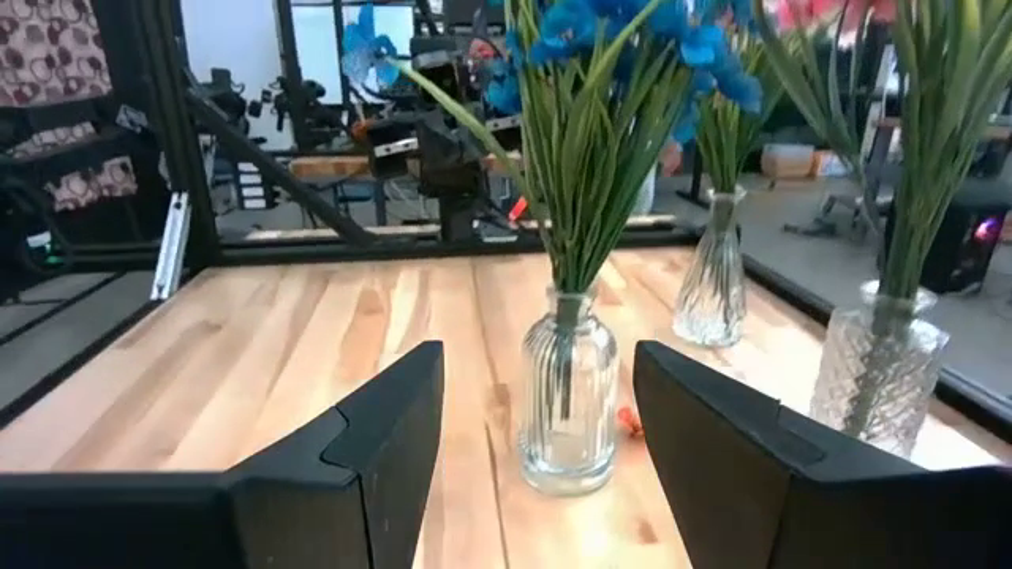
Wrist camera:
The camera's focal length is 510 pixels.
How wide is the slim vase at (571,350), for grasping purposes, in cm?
5.6 centimetres.

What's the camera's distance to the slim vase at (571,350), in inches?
11.9 inches.

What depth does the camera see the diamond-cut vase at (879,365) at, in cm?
27.0 centimetres.

